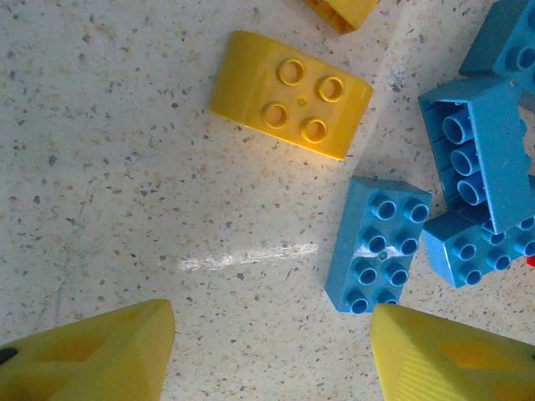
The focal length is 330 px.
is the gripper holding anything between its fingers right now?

No, the space between the fingers is empty.

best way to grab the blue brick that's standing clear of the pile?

Pinch across its long sides

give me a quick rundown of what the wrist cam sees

Toy building bricks are scattered on a pale speckled surface, with yellow ones toward the top and blue ones mostly clustered on the right. A bit of something red shows at the right edge. Two yellow gripper fingers reach in from the bottom corners.

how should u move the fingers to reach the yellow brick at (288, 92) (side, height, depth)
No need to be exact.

right by 1 centimeter; up by 5 centimeters; forward by 6 centimeters

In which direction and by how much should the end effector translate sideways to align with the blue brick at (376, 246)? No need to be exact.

right by 5 centimeters

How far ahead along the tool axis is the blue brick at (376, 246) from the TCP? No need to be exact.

5 centimeters

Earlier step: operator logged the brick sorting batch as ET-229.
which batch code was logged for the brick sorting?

ET-229

